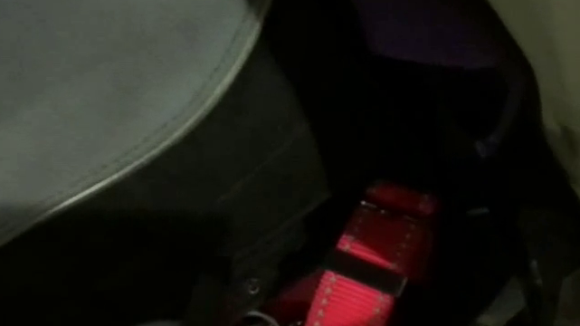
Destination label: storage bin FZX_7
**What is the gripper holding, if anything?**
Nothing that can be seen; no gripper is in view

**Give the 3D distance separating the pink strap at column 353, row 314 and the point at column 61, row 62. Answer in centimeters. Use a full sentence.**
The straight-line distance between the pink strap at column 353, row 314 and the point at column 61, row 62 is 12.4 centimeters.

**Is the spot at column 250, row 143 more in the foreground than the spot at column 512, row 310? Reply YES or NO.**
YES.

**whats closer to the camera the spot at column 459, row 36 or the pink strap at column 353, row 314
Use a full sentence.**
Looking at the spot at column 459, row 36 and the pink strap at column 353, row 314, what sits nearer the lens is the spot at column 459, row 36.

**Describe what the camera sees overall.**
The view is dark and blurry, with a large grey surface with a curved, stitched edge at the upper left. A bright red strap with pale stitching and a dark band across it is near the bottom, and the area around it is mostly black, with a dark purple patch towards the upper right.

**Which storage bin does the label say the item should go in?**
FZX_7

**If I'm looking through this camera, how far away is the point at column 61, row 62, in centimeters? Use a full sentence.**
The point at column 61, row 62 sits 16.3 centimeters from the camera.

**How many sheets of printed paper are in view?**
None

